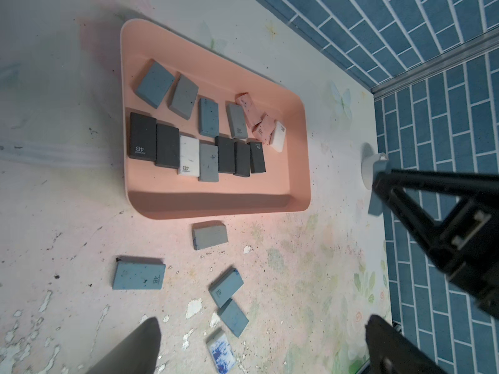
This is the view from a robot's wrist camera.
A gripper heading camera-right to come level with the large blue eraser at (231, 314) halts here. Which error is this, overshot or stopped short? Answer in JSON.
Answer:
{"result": "overshot"}
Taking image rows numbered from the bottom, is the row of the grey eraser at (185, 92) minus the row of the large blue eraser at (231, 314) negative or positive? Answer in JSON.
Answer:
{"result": "positive"}
